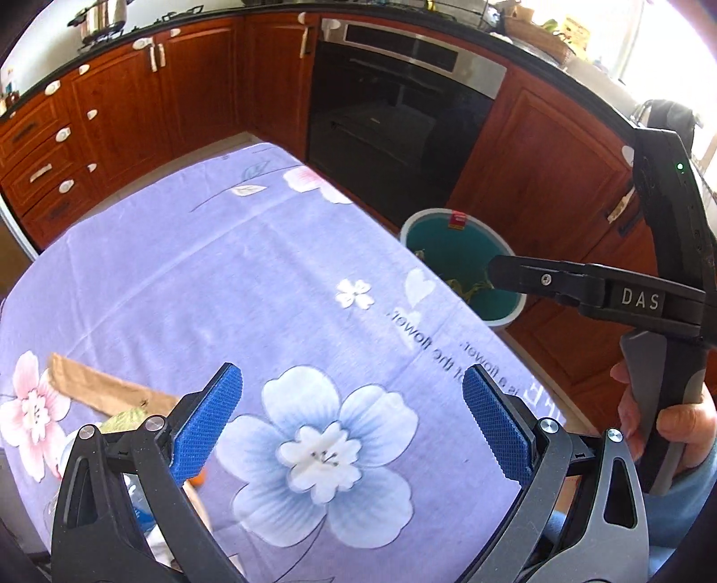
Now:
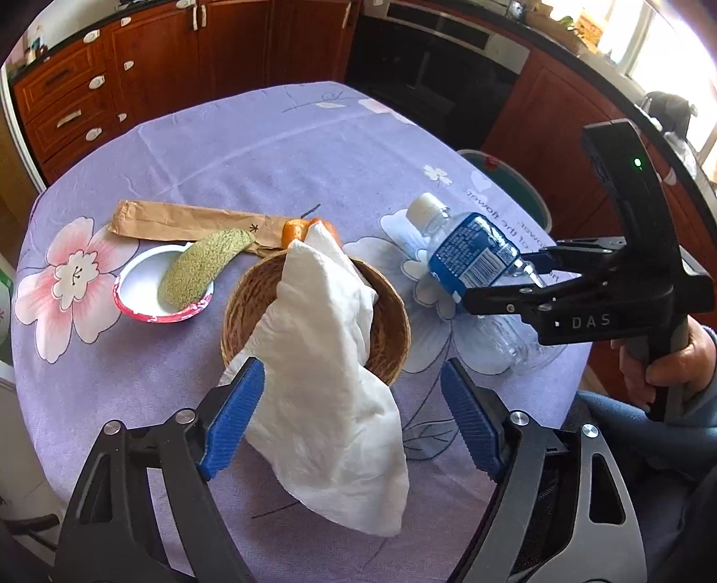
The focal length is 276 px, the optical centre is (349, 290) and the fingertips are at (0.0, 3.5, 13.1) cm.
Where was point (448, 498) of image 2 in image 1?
out of view
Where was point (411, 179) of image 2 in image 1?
[314, 313]
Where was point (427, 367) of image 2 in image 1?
[296, 543]
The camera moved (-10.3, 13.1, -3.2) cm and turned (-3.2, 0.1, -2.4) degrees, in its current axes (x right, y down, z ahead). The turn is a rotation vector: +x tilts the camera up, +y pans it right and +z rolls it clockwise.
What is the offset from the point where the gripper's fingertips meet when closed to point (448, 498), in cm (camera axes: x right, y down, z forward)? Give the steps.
Same point in image 1: out of view, so can't triangulate
Estimated depth: about 13.6 cm
Right of the camera: about 6.6 cm
Down from the camera: about 13.8 cm
Offset = (right, down, depth) - fingertips = (6.6, 13.8, 13.6) - (0.0, 3.5, 13.1) = (6.6, 10.3, 0.5) cm
Between the fingers? no
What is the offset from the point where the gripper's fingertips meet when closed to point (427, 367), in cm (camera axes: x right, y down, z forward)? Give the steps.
Same point in image 1: (296, 543)
Lens distortion: too large to triangulate
Estimated depth: about 18.3 cm
Right of the camera: about 5.5 cm
Down from the camera: about 5.4 cm
Offset = (right, down, depth) - fingertips = (5.5, 5.4, 18.3) - (0.0, 3.5, 13.1) = (5.5, 1.9, 5.2) cm
Between the fingers? no
